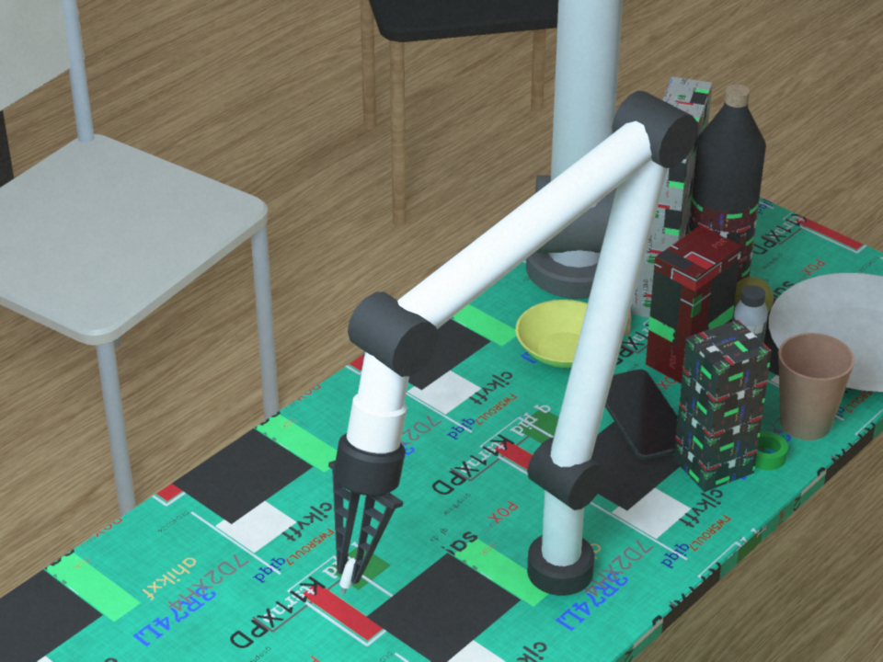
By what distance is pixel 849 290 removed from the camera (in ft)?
8.391

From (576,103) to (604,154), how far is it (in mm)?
591

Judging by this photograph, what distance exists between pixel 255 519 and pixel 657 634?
487mm

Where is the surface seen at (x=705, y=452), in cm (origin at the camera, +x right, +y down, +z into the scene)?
(31.1, 14.4, 223.1)

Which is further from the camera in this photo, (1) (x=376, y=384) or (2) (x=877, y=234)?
(2) (x=877, y=234)

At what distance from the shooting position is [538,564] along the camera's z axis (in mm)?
2119

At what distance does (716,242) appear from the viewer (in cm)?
236.8

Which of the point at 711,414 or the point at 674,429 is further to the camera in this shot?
the point at 674,429

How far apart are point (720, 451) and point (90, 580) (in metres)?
0.745

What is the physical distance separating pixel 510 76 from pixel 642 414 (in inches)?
83.60

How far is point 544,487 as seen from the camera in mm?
2055

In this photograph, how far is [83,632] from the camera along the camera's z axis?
6.841 feet

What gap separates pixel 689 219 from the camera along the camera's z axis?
2.531m

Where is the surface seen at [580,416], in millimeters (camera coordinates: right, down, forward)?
(147, 91, 2001)

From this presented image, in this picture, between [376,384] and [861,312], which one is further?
[861,312]

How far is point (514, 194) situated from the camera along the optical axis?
3990 mm

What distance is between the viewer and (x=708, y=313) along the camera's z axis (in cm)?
237.8
